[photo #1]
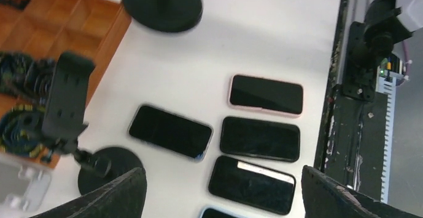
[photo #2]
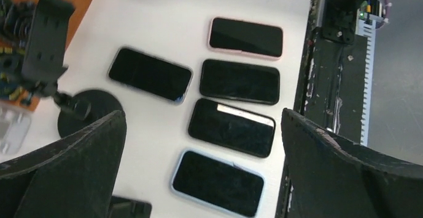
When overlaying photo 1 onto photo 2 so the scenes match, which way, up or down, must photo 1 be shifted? up
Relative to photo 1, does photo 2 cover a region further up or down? down
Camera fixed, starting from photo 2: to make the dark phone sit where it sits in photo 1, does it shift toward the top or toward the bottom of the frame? toward the bottom
